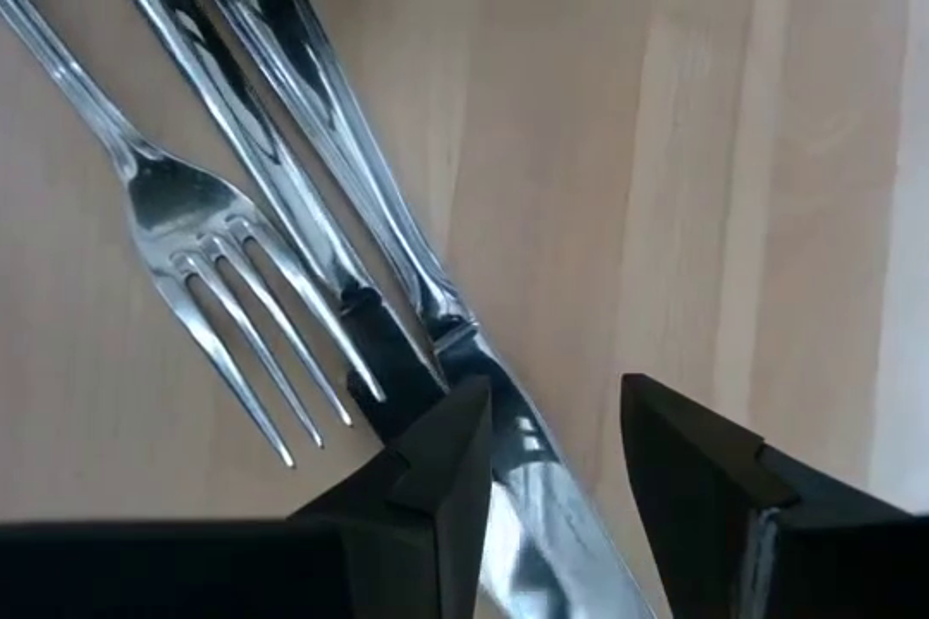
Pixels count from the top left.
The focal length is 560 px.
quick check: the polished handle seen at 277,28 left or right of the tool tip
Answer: Left.
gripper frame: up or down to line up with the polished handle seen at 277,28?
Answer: Up.
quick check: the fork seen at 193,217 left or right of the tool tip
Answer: Left.
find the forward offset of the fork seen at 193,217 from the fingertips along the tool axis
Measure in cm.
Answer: 2.6 cm.
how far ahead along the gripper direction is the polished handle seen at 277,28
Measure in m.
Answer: 0.046 m.
